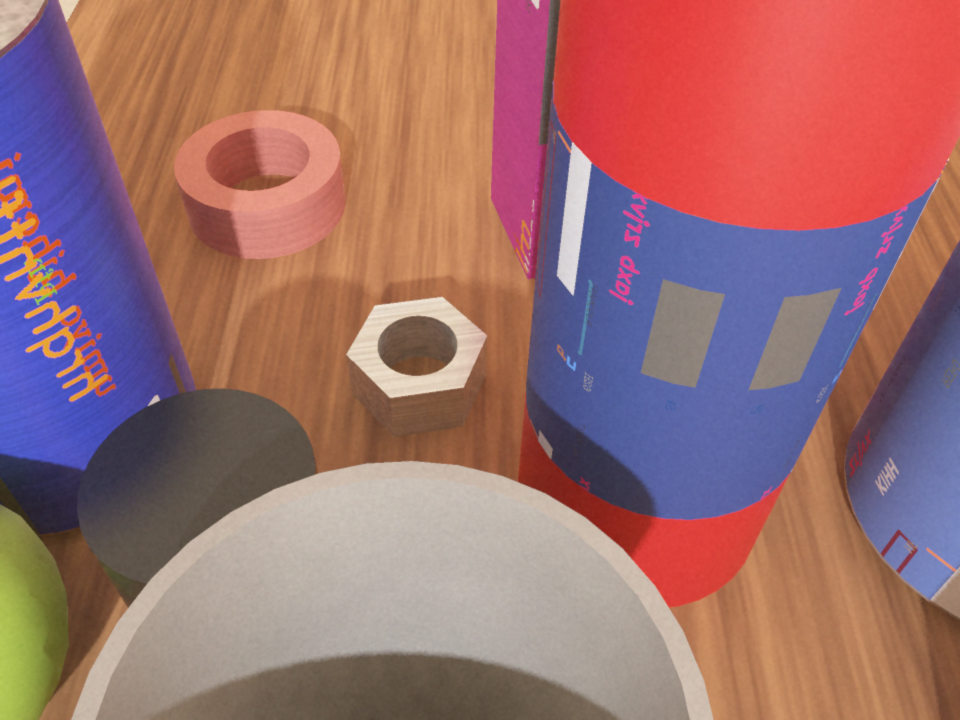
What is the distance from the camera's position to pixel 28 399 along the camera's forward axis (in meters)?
0.180

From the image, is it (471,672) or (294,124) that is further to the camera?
(294,124)

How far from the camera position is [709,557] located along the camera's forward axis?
193mm

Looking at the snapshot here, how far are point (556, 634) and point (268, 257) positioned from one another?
0.564 feet

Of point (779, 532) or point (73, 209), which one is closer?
point (73, 209)

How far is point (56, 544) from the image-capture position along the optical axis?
0.216m

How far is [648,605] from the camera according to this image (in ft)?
0.411

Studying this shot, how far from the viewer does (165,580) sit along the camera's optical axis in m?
0.127

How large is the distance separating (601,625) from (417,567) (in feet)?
0.109

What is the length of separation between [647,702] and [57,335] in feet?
0.415

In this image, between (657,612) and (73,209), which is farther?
(73,209)

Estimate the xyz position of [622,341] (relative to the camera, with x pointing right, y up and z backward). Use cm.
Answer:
(2.3, 0.3, -14.6)

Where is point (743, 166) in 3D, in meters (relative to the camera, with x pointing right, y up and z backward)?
(0.033, 0.024, -0.114)

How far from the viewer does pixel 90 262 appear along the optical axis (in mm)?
174

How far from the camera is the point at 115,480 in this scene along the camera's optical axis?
0.158 metres

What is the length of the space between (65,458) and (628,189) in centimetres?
13.8

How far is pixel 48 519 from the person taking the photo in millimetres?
208
